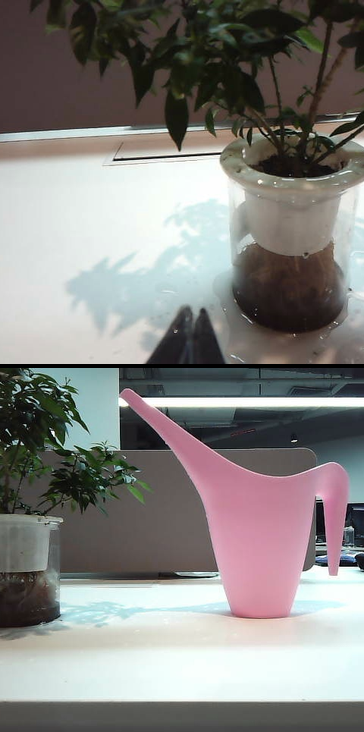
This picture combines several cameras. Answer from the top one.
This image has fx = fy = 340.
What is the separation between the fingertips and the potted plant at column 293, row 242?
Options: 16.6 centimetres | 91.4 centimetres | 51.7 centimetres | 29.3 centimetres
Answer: 16.6 centimetres
